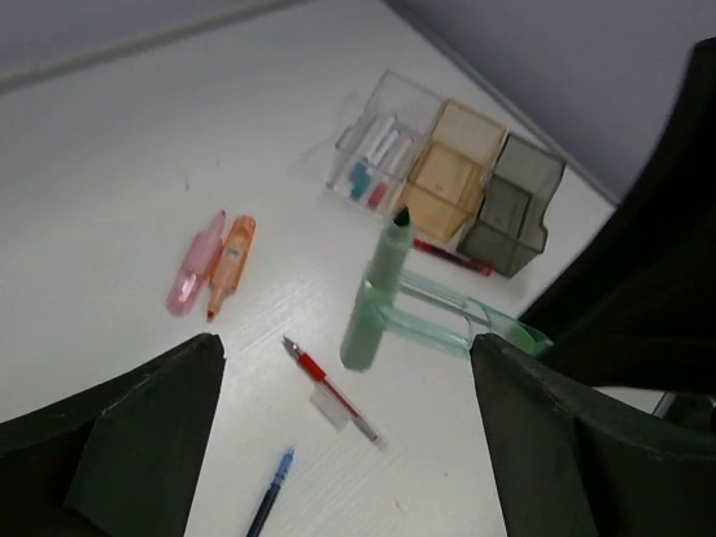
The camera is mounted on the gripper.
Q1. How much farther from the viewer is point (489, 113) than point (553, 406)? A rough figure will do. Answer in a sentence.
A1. Compared with point (553, 406), point (489, 113) is farther from the lens by 25 inches.

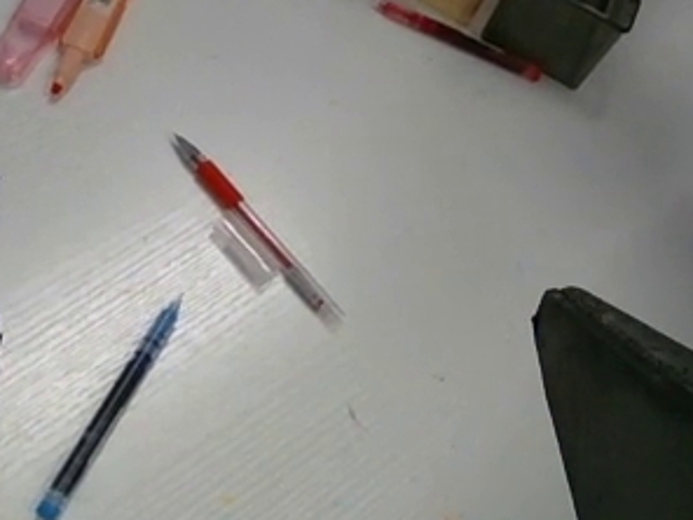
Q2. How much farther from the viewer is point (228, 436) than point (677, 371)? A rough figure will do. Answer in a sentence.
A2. Compared with point (677, 371), point (228, 436) is farther from the lens by 13 inches.

